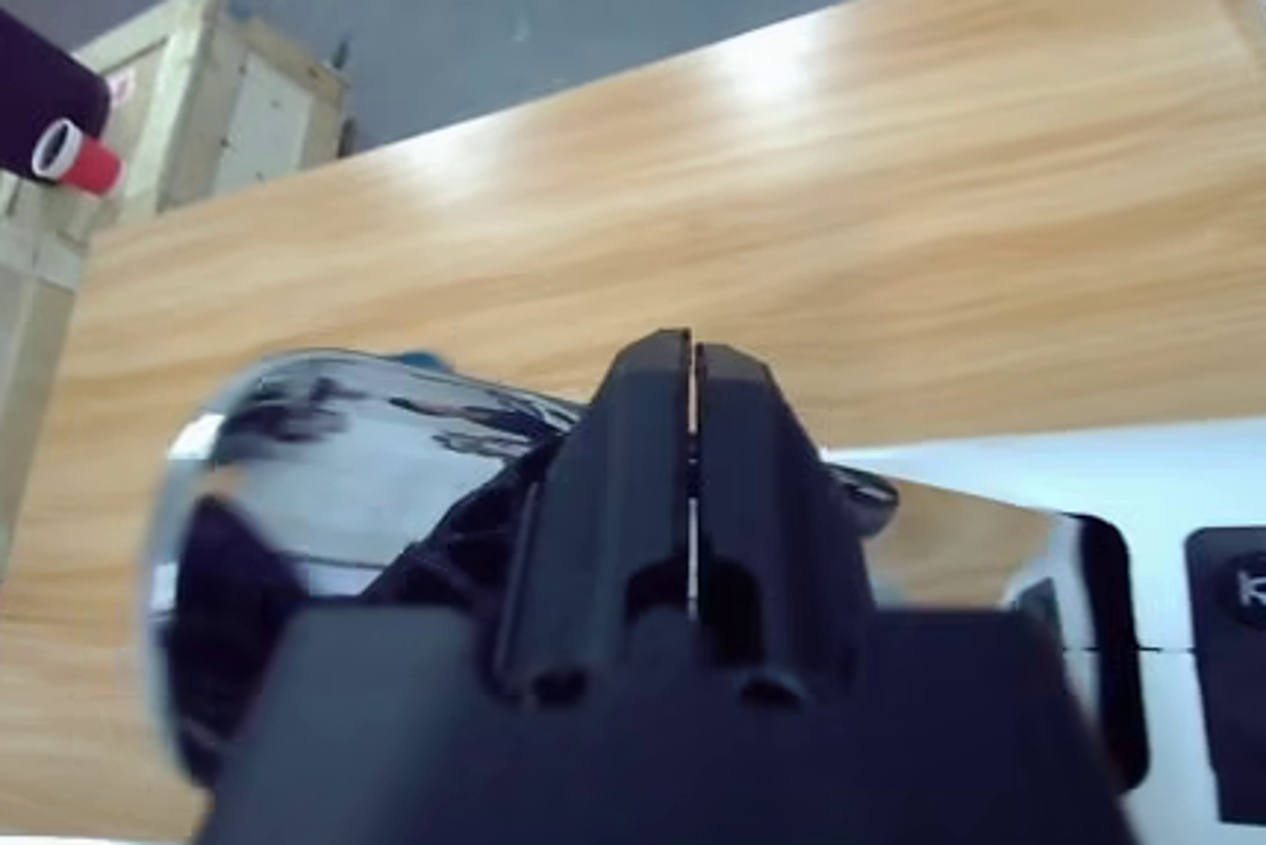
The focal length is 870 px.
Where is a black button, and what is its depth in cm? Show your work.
Pixel: (1264, 584)
Endpoints: (1261, 552), (1261, 628)
Size in pixels = 628 - 552 = 76 px
Physical size ~ 1.3 cm
Depth = focal length * physical size / size in pixels = 870 * 1.3 / 76 = 14.9 cm
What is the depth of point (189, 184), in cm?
125.8
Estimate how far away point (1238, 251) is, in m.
0.368
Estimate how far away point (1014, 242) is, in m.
0.416
